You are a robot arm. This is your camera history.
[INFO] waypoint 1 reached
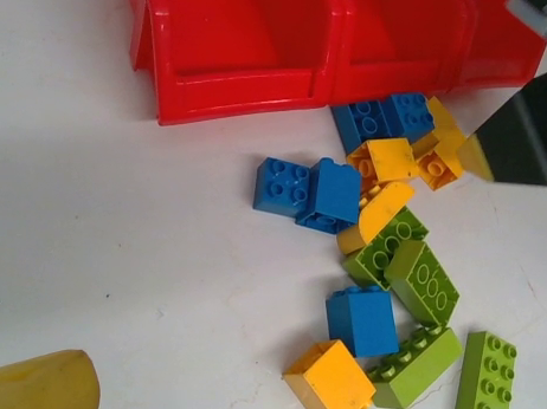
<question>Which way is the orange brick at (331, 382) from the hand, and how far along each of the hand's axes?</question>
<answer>0.4 centimeters right, 13.6 centimeters down and 12.4 centimeters forward, relative to the hand.</answer>
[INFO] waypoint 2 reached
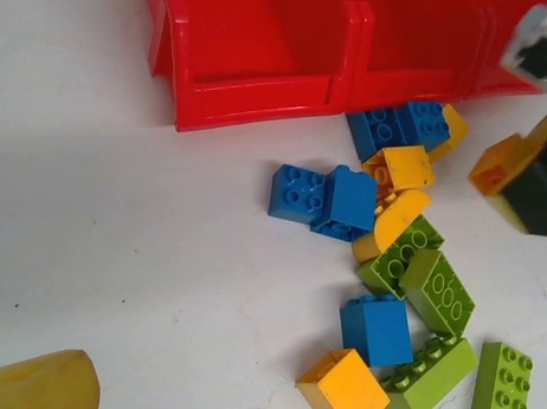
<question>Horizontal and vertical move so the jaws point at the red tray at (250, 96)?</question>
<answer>Slide 4.6 centimeters left and 0.6 centimeters up.</answer>
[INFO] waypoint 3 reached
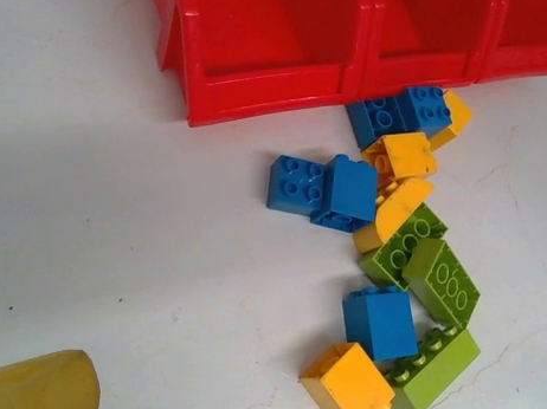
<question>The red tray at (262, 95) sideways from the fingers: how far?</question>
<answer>Maybe 3.9 centimeters left.</answer>
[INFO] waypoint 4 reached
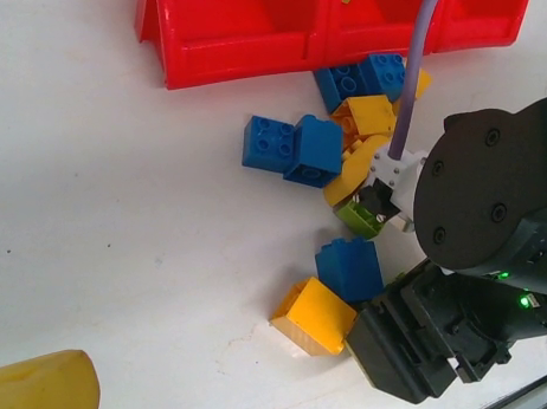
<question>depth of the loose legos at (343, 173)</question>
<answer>32.9 centimeters, roughly.</answer>
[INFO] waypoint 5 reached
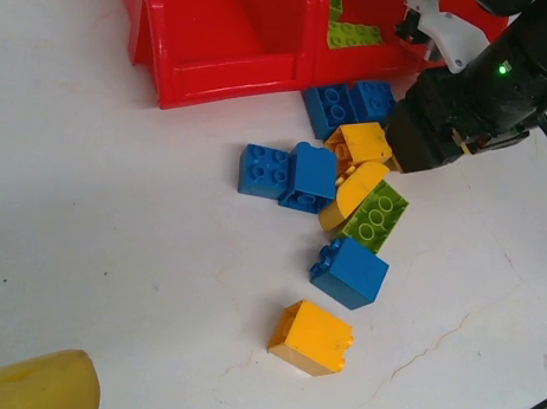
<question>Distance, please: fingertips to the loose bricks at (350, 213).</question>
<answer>24.0 centimeters, roughly.</answer>
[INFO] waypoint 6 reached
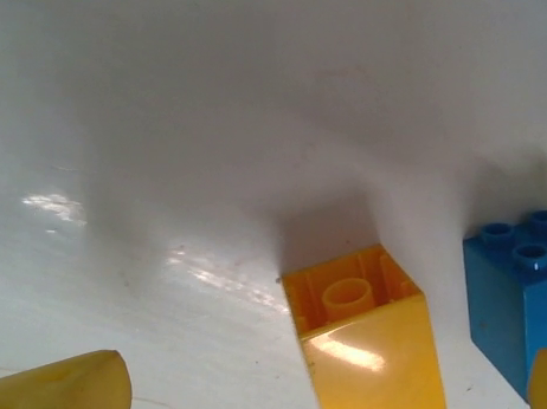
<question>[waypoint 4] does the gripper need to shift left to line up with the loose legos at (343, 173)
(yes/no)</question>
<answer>no</answer>
